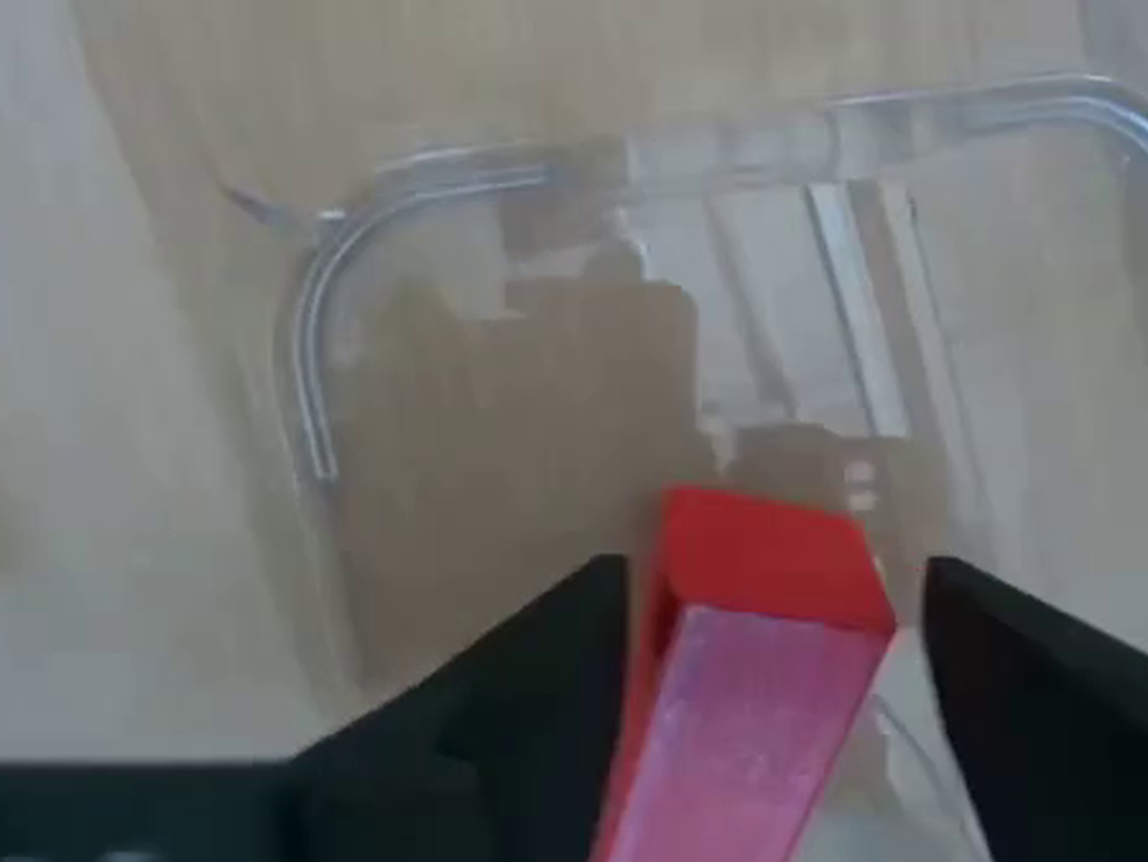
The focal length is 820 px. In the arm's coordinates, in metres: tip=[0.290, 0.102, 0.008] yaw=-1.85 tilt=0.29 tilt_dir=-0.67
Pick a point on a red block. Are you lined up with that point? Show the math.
Red block: at (741, 677)
Going straight down, the gripper lands at: (777, 590)
Offset right in the image ≈ -0.007 m
Offset up in the image ≈ -0.007 m
Image right, in the arm's axes = (cos(yaw), sin(yaw)) = (cos(-1.85), sin(-1.85)) = (-0.276, -0.961)
Image up, in the arm's axes = (-sin(yaw), cos(yaw)) = (0.961, -0.276)
Move = offset right × image right + offset up × image up = -0.007 × (-0.276, -0.961) + (-0.007) × (0.961, -0.276) = (-0.005, 0.009) m
Target = tip + move = (0.290, 0.102) + (-0.005, 0.009) = (0.285, 0.111) m
Distance to move = √((-0.005)² + 0.009²) = 0.010 m
Lined up (within 0.02 m)? 0.010 < 0.02, so yes
